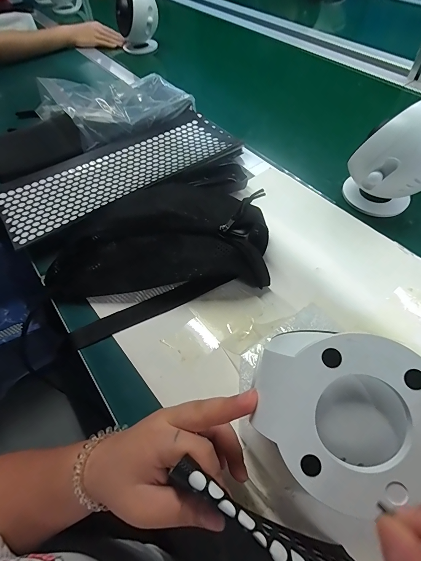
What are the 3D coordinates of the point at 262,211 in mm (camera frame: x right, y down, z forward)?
(65, -86, 368)

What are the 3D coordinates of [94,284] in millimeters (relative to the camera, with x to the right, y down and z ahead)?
(-142, 4, 360)

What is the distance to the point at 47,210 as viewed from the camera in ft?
1.359

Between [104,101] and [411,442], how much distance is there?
0.595 metres

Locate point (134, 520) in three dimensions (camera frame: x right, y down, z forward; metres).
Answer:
(-0.050, 0.156, 0.191)

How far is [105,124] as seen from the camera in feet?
1.594

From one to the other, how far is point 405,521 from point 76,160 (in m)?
0.544

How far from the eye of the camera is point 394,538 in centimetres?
12.7

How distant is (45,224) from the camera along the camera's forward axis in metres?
0.398

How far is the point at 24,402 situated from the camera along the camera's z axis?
0.907m

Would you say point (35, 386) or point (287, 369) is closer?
point (287, 369)

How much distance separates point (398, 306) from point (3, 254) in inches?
48.47

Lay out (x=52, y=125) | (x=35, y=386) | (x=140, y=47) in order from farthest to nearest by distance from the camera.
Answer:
(x=35, y=386), (x=140, y=47), (x=52, y=125)

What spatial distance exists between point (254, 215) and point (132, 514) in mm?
303

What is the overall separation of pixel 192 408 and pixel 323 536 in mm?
153

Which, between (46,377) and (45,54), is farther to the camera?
(46,377)

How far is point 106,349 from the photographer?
12.77 inches

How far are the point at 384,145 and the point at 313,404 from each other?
0.321 meters

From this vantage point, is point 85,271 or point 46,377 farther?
point 46,377

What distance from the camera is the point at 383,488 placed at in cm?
15.1

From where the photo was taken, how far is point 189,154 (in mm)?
470

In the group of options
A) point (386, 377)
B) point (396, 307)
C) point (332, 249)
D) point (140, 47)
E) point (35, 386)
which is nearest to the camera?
point (386, 377)

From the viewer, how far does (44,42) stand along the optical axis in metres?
0.744
